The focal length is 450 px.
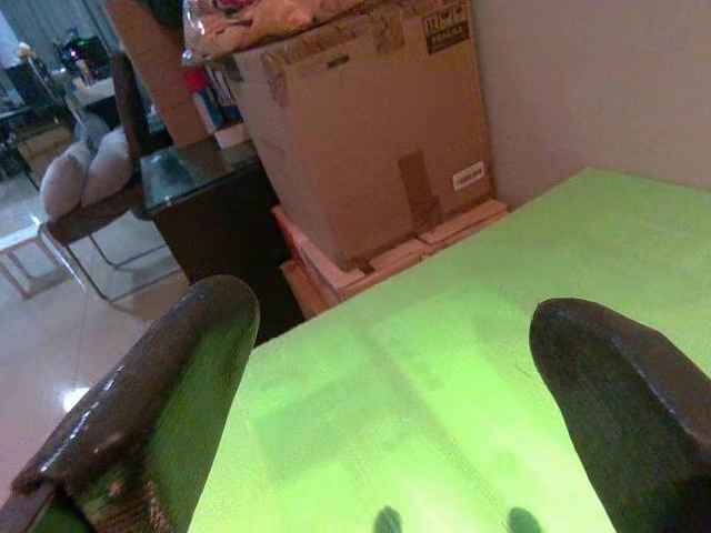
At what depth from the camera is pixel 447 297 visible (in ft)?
1.534

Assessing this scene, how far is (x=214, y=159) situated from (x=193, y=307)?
1.042 metres

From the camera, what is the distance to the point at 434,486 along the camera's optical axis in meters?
0.302

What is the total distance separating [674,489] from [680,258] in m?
0.443

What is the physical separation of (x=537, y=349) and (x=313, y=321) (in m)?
0.403

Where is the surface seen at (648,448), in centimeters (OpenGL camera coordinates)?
(4.2, -2.6, -6.6)

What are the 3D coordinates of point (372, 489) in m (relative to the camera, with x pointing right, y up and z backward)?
(0.009, -0.153, -0.313)

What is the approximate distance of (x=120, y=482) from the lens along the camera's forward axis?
5.7 centimetres

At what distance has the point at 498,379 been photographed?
363 mm

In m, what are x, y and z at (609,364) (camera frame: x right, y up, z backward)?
(0.042, -0.016, -0.076)

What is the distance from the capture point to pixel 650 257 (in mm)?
432

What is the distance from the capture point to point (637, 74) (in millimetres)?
496

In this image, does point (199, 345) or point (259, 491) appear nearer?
point (199, 345)

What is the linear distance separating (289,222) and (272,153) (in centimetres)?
17.3

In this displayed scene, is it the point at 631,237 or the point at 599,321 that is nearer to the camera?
the point at 599,321

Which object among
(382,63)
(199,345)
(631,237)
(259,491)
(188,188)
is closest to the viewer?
(199,345)

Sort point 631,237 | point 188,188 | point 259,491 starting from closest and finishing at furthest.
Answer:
point 259,491, point 631,237, point 188,188

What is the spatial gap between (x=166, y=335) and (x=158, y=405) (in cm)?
1.3

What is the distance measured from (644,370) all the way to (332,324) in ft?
1.378

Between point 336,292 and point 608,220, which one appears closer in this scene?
point 608,220

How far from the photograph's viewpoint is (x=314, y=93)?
590 millimetres

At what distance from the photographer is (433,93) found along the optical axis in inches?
26.04

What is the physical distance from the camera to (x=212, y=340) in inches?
3.06
